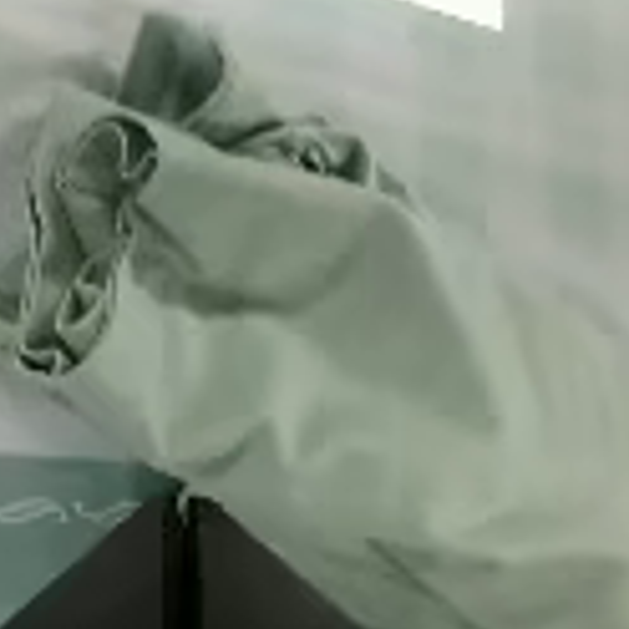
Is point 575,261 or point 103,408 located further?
point 575,261

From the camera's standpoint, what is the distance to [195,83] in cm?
45.3

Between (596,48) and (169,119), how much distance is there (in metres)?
0.259

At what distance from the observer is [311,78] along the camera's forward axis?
507 mm

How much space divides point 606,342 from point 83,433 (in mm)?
260

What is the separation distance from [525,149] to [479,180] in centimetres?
3.5

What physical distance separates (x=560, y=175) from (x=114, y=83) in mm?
230

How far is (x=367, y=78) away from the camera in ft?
1.722

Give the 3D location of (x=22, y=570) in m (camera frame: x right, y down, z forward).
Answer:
(-0.094, 0.083, 0.387)

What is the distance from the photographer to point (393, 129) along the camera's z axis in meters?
0.527

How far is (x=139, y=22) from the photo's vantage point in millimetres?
461

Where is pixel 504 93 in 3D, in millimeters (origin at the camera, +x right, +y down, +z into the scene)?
(86, -101, 572)

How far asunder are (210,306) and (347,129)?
4.40 inches

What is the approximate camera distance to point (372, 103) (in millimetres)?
523

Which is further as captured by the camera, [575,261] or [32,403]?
[575,261]

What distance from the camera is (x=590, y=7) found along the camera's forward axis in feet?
2.033

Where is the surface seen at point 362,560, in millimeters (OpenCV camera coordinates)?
(18, 93, 461)

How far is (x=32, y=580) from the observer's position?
38.8cm

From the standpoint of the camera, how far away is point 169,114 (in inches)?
17.72

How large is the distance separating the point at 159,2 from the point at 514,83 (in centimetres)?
18.6

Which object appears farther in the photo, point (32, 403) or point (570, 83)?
point (570, 83)
